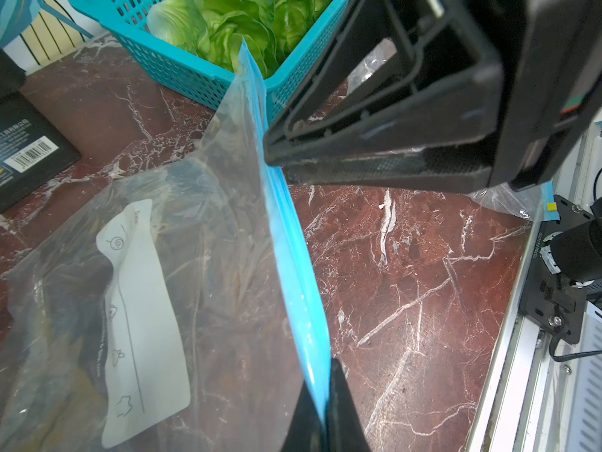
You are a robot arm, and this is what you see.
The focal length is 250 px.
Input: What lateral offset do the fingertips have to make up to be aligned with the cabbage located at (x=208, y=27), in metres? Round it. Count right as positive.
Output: -0.12
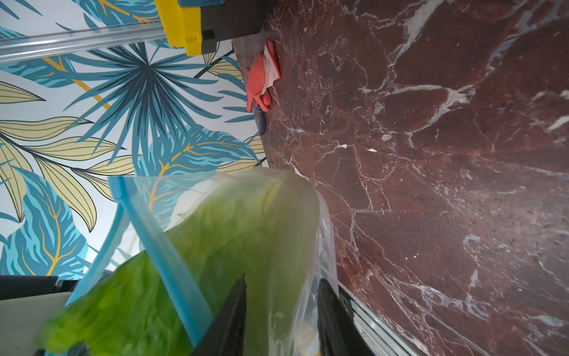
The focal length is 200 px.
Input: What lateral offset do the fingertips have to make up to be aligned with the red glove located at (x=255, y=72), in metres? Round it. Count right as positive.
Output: -0.06
